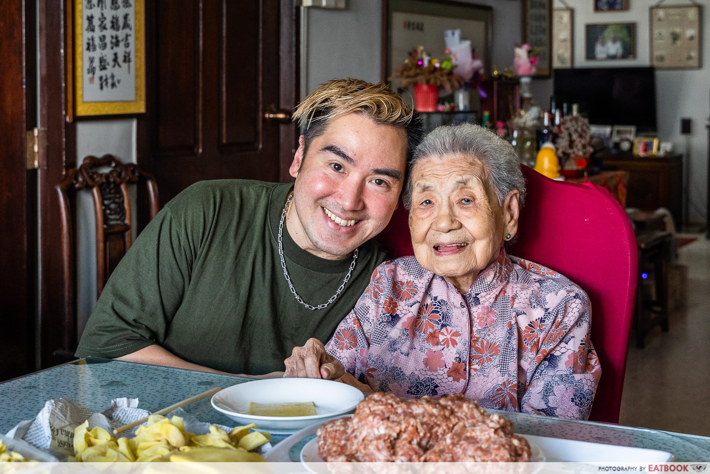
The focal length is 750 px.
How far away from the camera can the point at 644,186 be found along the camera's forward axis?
317 inches

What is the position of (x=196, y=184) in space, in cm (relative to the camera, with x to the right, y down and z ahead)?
(-38, -13, 182)

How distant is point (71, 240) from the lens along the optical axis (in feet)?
8.86

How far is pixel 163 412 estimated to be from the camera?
1068 millimetres

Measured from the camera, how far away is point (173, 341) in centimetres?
172

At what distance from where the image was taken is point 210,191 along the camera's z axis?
5.79ft

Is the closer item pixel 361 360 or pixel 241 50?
pixel 361 360

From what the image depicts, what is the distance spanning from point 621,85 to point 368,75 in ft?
17.4

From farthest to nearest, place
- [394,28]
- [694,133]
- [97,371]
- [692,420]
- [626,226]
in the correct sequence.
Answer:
[694,133]
[394,28]
[692,420]
[626,226]
[97,371]

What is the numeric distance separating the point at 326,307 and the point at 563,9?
319 inches

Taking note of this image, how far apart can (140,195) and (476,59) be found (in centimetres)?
273

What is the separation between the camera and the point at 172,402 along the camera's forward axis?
1181 mm

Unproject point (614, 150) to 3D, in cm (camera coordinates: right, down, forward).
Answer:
(298, -100, 866)

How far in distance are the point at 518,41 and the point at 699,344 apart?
2.49m

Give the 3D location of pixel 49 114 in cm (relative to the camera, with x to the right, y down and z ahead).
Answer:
(-108, -43, 265)

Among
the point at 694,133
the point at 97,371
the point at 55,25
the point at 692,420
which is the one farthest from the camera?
the point at 694,133

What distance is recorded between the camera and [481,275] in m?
1.63

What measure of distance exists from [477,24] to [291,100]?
71.1 inches

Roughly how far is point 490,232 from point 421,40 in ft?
10.4

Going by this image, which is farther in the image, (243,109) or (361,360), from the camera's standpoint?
(243,109)

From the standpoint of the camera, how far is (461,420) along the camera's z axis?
0.88 meters

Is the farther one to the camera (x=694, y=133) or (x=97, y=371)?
(x=694, y=133)

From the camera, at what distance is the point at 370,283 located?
1.73m
